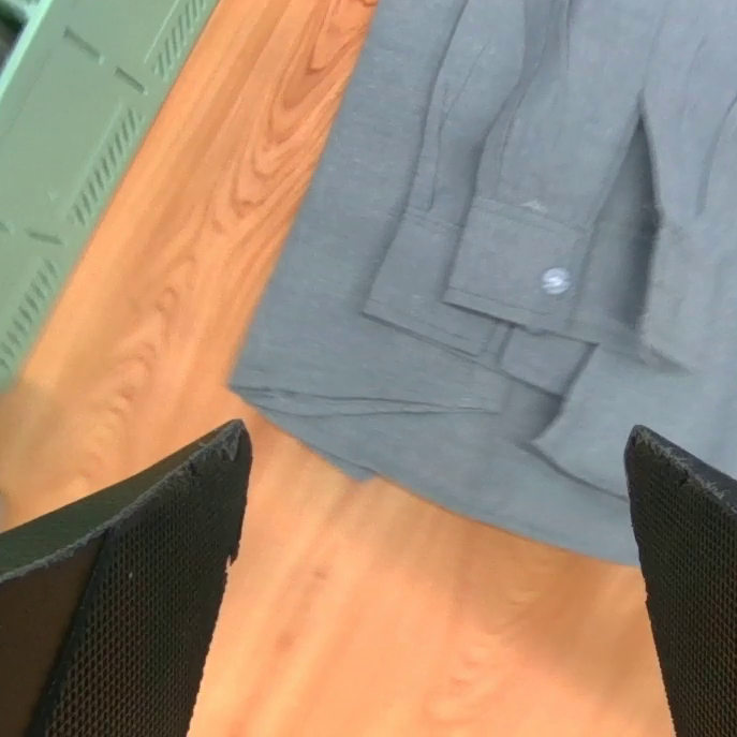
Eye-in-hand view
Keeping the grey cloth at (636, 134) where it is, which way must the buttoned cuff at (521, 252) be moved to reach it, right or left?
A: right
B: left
A
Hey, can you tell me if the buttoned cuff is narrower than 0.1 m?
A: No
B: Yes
B
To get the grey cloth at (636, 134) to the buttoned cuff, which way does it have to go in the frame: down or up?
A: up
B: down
B
